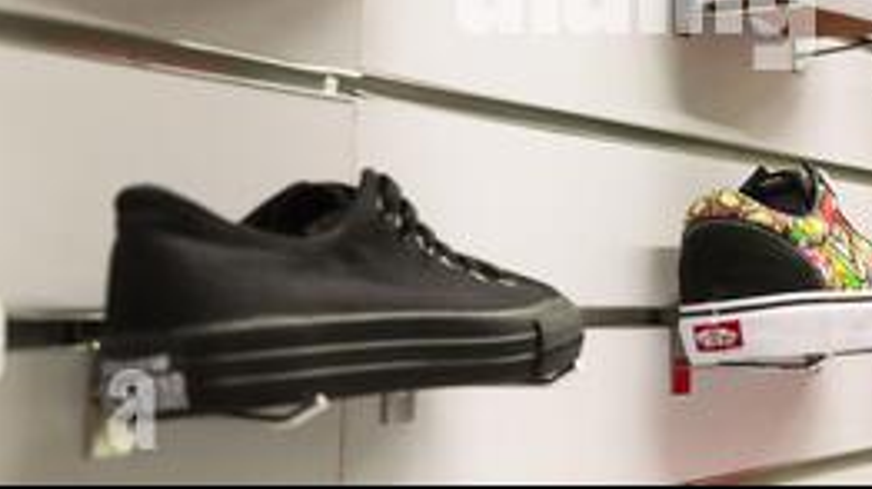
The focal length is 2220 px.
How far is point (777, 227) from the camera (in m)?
1.592
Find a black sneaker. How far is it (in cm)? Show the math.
Position in the image: (314, 304)
Opposite edges: (108, 291), (580, 321)
Span in pixels = √((580 - 108)² + (321 - 291)²) = 473 px
True span ≈ 25.0 cm
Distance from the camera = focal length · true span / span in pixels = 2220 · 25.0 / 473 = 117.3 cm
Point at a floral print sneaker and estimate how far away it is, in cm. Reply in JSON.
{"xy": [793, 277], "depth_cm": 157.7}
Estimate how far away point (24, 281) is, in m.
1.206
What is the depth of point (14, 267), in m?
1.202
